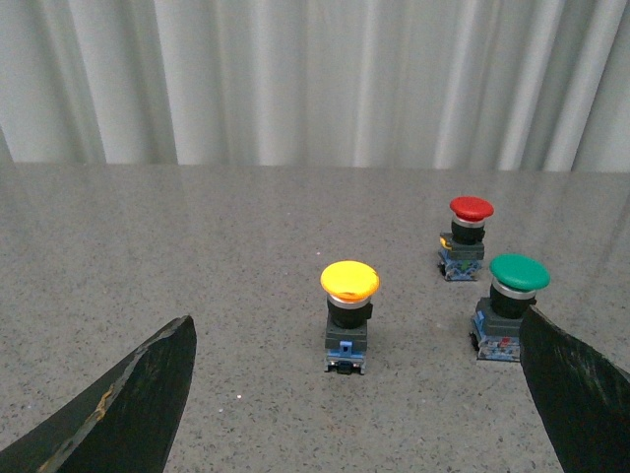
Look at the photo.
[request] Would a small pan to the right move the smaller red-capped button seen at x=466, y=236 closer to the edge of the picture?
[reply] no
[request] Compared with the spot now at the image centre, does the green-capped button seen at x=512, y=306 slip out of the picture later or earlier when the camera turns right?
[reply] later
